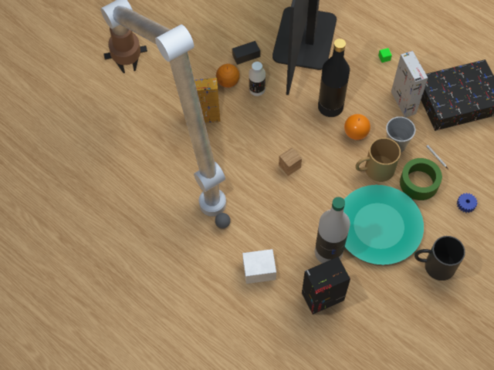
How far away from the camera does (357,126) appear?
223.6 cm

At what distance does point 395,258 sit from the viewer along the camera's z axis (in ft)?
6.909

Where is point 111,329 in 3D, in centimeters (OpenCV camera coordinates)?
(-34.7, 37.1, 204.2)

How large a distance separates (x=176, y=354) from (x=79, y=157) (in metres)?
0.647

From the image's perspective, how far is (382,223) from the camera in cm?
216.4

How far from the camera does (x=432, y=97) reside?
7.493 ft

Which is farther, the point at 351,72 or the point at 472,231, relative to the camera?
the point at 351,72

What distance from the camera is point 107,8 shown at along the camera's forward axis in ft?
6.288

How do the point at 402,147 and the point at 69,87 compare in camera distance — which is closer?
the point at 402,147

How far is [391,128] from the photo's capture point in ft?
7.388

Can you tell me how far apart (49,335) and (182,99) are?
725 mm

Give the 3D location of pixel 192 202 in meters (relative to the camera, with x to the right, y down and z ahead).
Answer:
(-0.151, 0.048, 2.207)

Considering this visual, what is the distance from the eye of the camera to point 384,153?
7.361 feet

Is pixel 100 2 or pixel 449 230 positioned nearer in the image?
pixel 449 230

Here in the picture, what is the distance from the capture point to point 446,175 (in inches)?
87.99

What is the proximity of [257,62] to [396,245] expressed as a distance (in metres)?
0.649

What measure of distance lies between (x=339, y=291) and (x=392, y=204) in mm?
343
